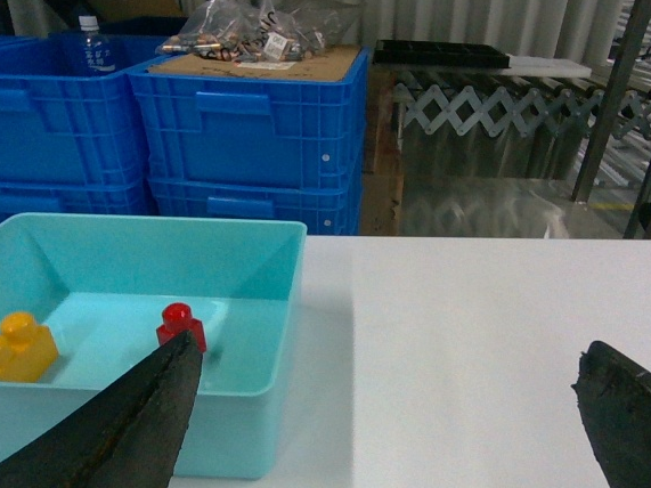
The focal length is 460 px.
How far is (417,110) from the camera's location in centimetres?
149.0

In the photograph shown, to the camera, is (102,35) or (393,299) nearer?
(393,299)

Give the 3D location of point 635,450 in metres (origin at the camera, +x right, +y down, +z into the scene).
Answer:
(0.056, 0.038, 0.081)

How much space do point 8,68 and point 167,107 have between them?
40.6 cm

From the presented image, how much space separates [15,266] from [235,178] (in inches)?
12.37

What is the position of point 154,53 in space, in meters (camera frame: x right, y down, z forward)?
(-0.357, -0.400, 0.976)

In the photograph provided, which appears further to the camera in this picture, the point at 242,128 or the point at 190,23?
the point at 190,23

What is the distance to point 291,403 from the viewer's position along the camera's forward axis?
15.99 inches

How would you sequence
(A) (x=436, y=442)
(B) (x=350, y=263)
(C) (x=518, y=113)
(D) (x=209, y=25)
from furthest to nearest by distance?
(C) (x=518, y=113), (D) (x=209, y=25), (B) (x=350, y=263), (A) (x=436, y=442)

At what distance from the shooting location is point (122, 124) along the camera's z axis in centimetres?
67.3

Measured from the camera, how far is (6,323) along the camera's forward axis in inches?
15.55

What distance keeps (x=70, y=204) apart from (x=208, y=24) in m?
0.38

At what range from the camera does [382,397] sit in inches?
16.30

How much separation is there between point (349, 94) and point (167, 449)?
60.9 centimetres

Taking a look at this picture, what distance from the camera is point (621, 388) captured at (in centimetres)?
8.4

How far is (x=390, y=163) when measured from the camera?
114.9cm

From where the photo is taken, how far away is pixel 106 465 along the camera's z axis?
0.07 metres

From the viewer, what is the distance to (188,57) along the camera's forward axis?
2.605 ft

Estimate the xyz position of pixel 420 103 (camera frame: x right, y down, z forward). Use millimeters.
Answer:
(306, -456, 1481)

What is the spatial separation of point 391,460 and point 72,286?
0.40 m

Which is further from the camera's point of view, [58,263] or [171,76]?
[171,76]

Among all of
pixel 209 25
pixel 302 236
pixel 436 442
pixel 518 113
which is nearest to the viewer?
pixel 436 442

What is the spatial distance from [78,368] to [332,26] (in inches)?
29.62
